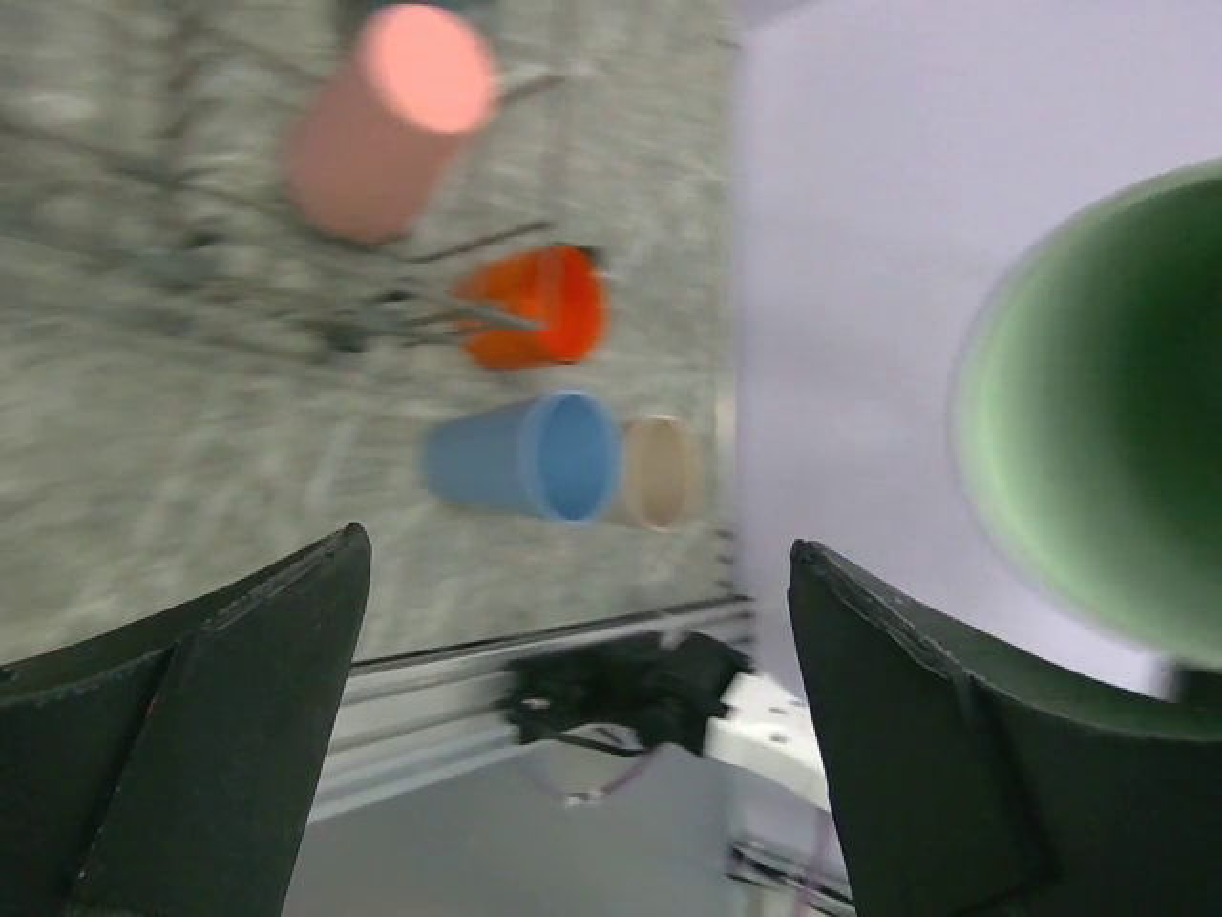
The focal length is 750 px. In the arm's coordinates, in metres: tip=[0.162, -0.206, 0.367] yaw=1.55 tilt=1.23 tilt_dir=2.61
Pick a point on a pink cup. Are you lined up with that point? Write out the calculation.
Pink cup: pixel (375, 142)
Going straight down, the gripper lands at: (18, 530)
Error right in the picture ≈ 0.088 m
Error up in the picture ≈ 0.188 m
Picture right, in the arm's axes = (cos(yaw), sin(yaw)) = (cos(1.55), sin(1.55)) = (0.021, 1.000)
Picture up, in the arm's axes = (-sin(yaw), cos(yaw)) = (-1.000, 0.021)
Move = error right × picture right + error up × picture up = 0.088 × (0.021, 1.000) + 0.188 × (-1.000, 0.021) = (-0.186, 0.092) m
Target = tip + move = (0.162, -0.206) + (-0.186, 0.092) = (-0.024, -0.114) m
Length of the move = √((-0.186)² + 0.092²) = 0.208 m
Lined up (within 0.02 m)? 0.208 ≥ 0.02, so no
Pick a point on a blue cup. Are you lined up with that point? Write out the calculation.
Blue cup: pixel (516, 447)
Going straight down, the gripper lands at: (18, 530)
Error right in the picture ≈ 0.211 m
Error up in the picture ≈ 0.052 m
Picture right, in the arm's axes = (cos(yaw), sin(yaw)) = (cos(1.55), sin(1.55)) = (0.021, 1.000)
Picture up, in the arm's axes = (-sin(yaw), cos(yaw)) = (-1.000, 0.021)
Move = error right × picture right + error up × picture up = 0.211 × (0.021, 1.000) + 0.052 × (-1.000, 0.021) = (-0.048, 0.212) m
Target = tip + move = (0.162, -0.206) + (-0.048, 0.212) = (0.114, 0.006) m
Length of the move = √((-0.048)² + 0.212²) = 0.217 m
Lined up (within 0.02 m)? 0.217 ≥ 0.02, so no
